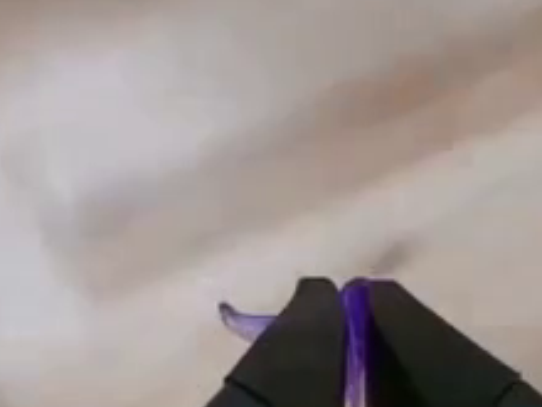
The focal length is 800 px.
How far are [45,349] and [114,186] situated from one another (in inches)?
1.76

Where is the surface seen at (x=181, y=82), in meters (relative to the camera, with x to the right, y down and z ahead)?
(-0.017, -0.023, 0.154)

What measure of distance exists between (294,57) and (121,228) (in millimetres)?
51

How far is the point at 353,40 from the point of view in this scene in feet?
0.486

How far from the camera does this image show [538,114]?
0.151 metres

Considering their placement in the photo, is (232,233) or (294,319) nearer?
(294,319)

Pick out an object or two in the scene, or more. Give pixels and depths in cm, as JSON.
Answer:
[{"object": "trinket", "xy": [358, 324], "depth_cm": 9.1}]

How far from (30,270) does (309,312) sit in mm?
99

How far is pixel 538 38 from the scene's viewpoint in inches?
5.73

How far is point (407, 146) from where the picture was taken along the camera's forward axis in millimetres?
156

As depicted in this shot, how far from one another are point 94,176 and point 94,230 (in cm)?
1.2

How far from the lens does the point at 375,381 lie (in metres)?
0.084

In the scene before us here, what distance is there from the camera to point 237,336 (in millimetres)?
176

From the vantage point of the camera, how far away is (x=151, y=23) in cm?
15.0

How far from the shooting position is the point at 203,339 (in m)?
0.177

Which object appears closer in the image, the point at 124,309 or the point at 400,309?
the point at 400,309

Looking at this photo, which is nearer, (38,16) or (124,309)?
(38,16)

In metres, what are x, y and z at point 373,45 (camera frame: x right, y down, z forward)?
(0.019, -0.029, 0.148)
